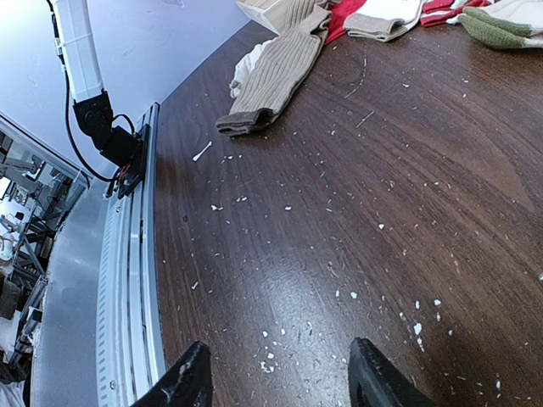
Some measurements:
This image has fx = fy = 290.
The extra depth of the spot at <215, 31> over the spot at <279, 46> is 25 cm.
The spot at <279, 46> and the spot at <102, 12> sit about 47 cm from each other.
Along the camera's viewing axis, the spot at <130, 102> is 62 cm out.
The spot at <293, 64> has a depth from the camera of 29 cm.
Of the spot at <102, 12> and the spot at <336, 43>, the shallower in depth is the spot at <336, 43>.
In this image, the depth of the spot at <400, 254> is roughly 14 cm.
